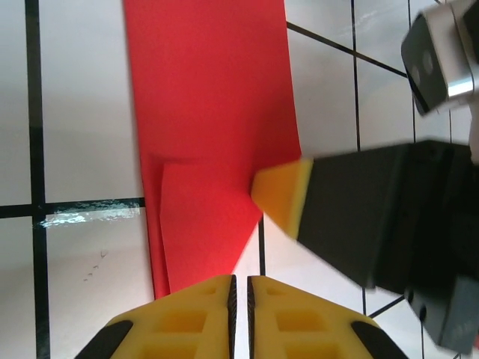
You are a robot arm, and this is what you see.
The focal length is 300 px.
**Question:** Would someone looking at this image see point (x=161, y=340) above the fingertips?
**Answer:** No.

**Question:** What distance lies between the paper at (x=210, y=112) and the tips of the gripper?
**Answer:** 84mm.

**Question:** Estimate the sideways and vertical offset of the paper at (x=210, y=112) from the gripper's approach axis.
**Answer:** Left 15mm and up 39mm.

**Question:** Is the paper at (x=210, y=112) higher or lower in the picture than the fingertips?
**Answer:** Higher.

